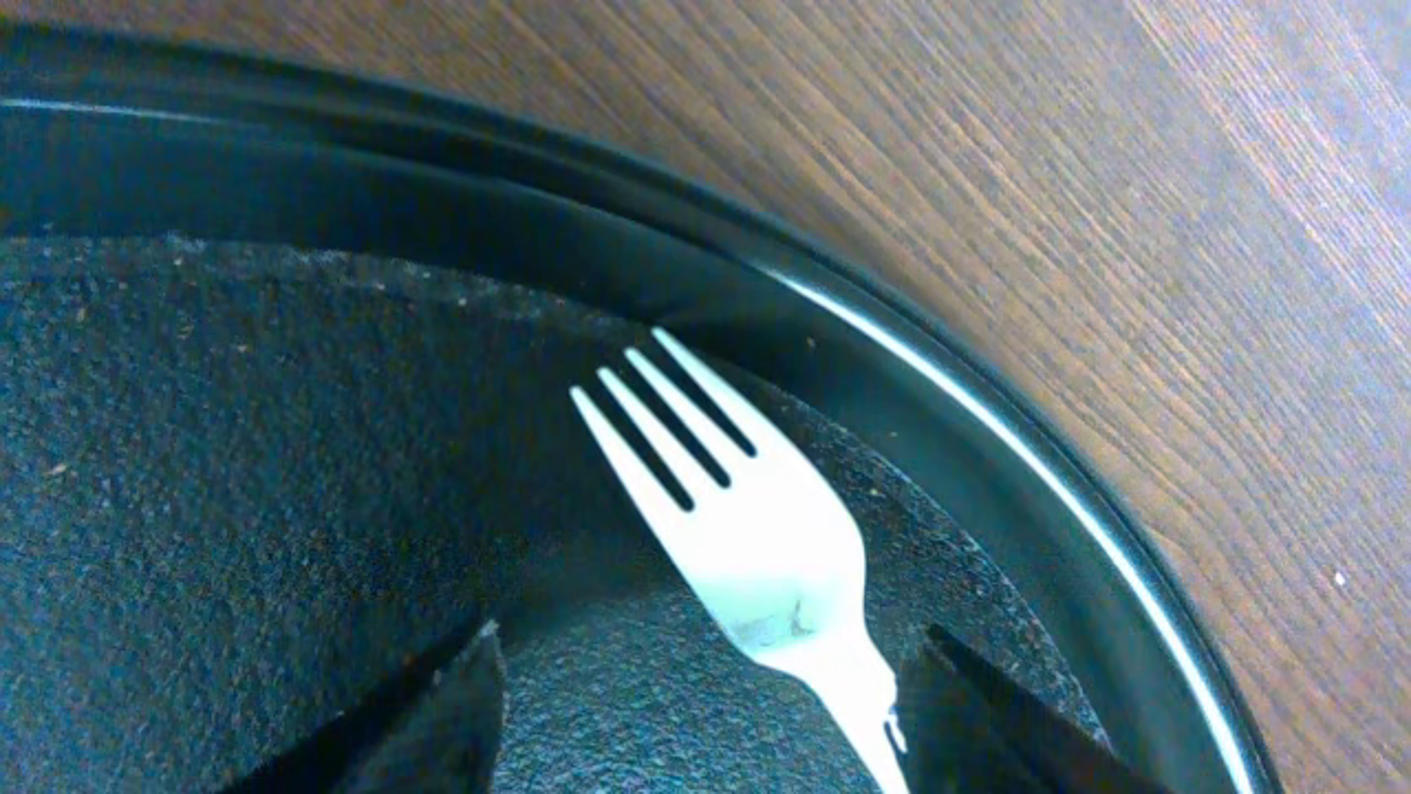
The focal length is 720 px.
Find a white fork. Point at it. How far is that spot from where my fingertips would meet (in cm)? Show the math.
Where the fingertips would meet: pixel (697, 657), depth ~ 9.5 cm
White fork: pixel (761, 543), depth ~ 11.2 cm
Forward = object depth - fingertip depth = 11.2 - 9.5 = 1.7 cm
Right of the fingertips ~ 1.0 cm
Down from the fingertips ~ -1.2 cm
Distance = sqrt(forward**2 + right**2 + down**2) = sqrt(1.7**2 + 1.0**2 + (-1.2)**2) = 2.3 cm
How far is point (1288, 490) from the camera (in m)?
0.175
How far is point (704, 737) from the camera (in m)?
0.110
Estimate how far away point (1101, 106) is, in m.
0.159
